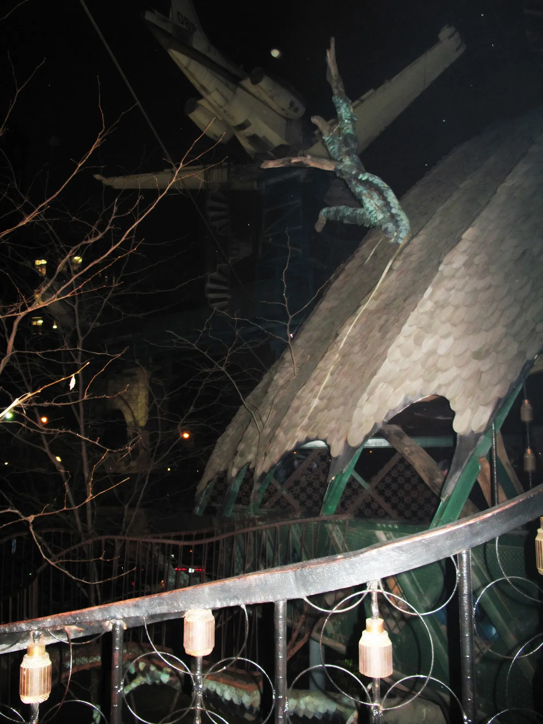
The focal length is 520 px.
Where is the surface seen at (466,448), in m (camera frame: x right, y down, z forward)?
(2.32, 1.03, 6.20)

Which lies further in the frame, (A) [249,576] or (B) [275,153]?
(B) [275,153]

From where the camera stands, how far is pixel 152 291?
37.9 ft

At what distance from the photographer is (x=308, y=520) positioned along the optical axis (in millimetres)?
7258

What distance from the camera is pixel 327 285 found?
13.4 meters

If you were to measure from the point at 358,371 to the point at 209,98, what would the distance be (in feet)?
33.0

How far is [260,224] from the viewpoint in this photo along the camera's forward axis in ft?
57.2

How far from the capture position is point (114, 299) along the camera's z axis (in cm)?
1753

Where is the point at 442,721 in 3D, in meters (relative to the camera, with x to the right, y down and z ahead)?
(2.08, 4.36, 6.31)

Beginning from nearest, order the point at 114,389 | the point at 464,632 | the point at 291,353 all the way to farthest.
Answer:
the point at 464,632
the point at 291,353
the point at 114,389

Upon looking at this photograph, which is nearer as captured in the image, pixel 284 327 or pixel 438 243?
pixel 438 243

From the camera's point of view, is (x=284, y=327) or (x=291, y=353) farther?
(x=284, y=327)

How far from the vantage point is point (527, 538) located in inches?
211

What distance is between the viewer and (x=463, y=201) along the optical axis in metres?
9.79

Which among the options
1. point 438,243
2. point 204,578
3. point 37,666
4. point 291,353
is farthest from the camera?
point 291,353

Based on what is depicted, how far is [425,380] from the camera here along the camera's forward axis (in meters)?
6.71

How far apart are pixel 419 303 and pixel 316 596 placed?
4418mm

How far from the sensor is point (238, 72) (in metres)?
14.5

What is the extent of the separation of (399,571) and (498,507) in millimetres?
500

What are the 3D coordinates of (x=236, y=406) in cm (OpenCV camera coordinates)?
(-111, 141, 1628)

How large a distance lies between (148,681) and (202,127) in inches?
544

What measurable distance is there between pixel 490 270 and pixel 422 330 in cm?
130

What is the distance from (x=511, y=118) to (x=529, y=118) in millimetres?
1429
